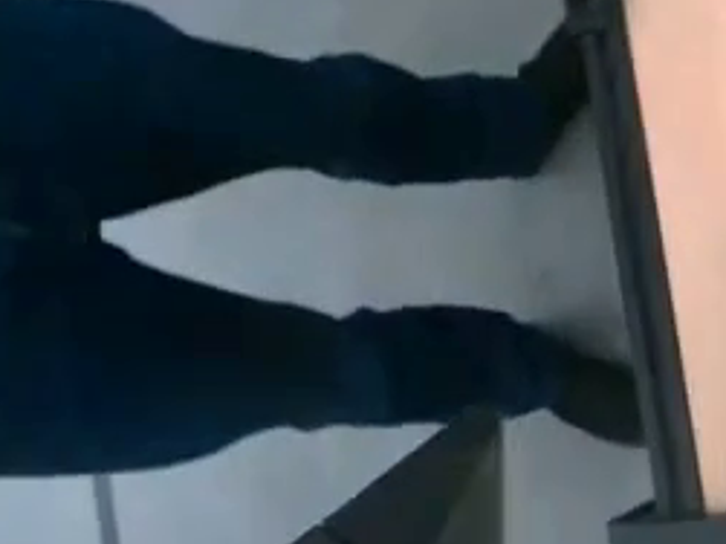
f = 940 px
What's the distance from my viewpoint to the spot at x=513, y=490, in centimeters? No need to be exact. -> about 133 centimeters
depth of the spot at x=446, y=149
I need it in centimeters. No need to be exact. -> about 113 centimeters
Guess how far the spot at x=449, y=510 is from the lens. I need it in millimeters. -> about 75 millimeters
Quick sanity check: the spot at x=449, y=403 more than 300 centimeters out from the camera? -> no
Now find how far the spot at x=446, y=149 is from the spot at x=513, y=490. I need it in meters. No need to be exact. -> about 0.52 meters
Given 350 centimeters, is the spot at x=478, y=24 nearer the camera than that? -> yes
